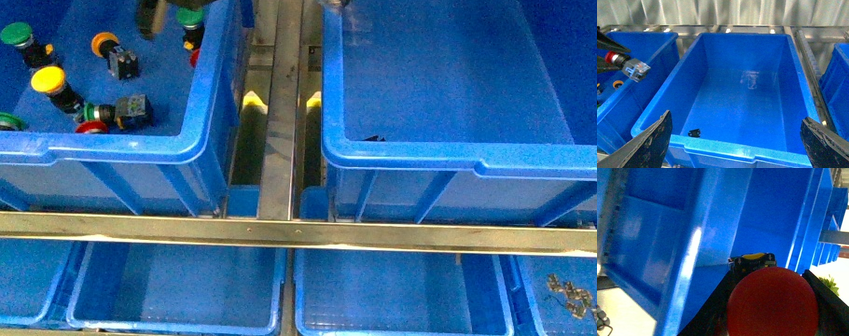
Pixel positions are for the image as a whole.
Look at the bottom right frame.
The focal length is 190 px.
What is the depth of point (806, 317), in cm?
6.9
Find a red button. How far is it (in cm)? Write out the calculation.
Pixel: (772, 308)
Opposite edges: (727, 306), (817, 306)
Apparent size = 817 − 727 = 90 px
Real size ≈ 3.5 cm
Distance = focal length × real size ÷ apparent size = 190 × 3.5 ÷ 90 = 7.4 cm
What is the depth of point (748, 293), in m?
0.07
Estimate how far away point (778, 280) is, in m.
0.07
